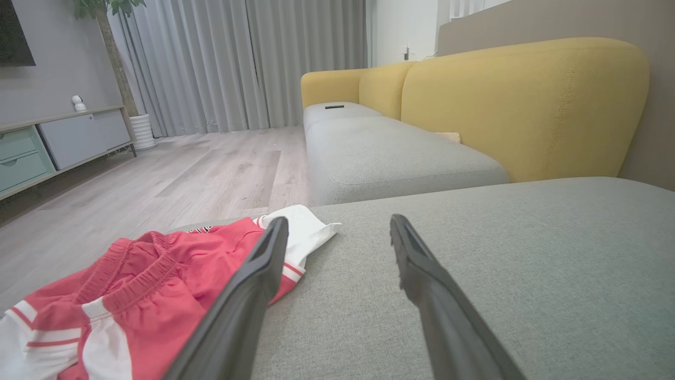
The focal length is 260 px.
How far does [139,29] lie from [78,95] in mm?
1318

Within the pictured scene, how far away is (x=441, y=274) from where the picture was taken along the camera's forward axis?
0.074 meters

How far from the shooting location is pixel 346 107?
2.079 m

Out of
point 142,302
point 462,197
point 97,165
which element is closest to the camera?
point 142,302

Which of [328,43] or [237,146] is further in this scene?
[328,43]

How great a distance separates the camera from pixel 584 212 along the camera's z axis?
39.7cm

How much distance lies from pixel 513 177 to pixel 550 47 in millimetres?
374

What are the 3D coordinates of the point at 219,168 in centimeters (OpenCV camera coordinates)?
(-95.8, -26.9, 207.3)

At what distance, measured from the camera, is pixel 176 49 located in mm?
3206

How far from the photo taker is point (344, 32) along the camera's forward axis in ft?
11.173

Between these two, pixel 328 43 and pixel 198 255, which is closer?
pixel 198 255

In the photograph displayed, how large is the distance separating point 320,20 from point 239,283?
4014mm

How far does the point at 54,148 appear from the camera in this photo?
166.3 centimetres

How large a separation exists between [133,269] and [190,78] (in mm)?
3955

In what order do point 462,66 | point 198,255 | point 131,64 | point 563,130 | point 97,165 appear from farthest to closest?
1. point 131,64
2. point 97,165
3. point 462,66
4. point 563,130
5. point 198,255

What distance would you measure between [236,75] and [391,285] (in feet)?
12.716

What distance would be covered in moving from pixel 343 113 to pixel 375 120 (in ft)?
1.336

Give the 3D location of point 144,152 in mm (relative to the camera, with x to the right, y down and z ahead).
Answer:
(-2136, -542, 2784)

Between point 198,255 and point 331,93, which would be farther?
point 331,93

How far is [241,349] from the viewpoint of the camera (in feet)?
0.205

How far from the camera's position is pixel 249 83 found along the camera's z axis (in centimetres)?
348.1

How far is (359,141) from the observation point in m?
0.981

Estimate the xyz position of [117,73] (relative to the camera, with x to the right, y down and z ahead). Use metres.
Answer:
(-2.328, -1.354, 2.615)
